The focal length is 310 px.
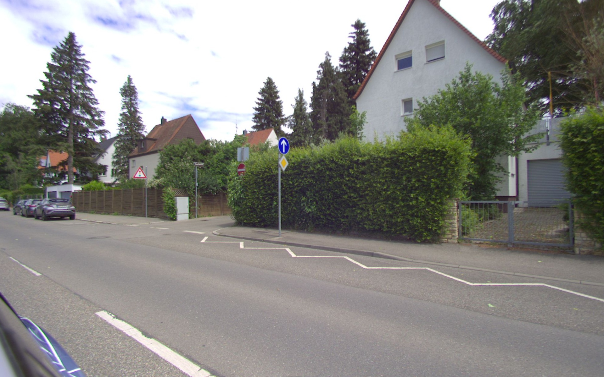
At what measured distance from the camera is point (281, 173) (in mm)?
12455

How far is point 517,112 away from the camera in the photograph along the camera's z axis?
37.2 ft

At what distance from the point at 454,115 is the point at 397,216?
540cm

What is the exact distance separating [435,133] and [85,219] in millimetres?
25959

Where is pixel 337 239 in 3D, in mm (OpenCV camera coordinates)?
(1353, 1708, 10663)

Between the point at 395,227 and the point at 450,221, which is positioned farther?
the point at 395,227

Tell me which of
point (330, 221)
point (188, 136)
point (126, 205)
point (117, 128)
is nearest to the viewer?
point (330, 221)

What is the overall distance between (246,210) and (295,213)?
2.60 metres

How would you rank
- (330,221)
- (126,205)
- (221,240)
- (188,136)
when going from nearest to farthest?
1. (330,221)
2. (221,240)
3. (126,205)
4. (188,136)

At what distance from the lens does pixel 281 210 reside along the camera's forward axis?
12475 millimetres

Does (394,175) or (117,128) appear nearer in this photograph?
(394,175)

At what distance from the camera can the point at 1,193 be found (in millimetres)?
74082

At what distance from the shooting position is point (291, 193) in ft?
40.0

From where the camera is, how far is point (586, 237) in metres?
6.94

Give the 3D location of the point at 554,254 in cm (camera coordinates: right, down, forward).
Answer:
(596, 152, 728)

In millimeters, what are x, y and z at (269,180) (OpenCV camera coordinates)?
(-1133, -296, 12851)

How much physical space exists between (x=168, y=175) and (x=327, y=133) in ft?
60.7

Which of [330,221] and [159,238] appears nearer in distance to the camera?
[330,221]

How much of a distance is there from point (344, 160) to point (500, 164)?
8252mm

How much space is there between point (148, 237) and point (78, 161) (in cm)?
4489

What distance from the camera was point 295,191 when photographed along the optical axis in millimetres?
12088

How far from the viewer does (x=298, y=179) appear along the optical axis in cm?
1194

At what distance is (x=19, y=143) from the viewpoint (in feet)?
259
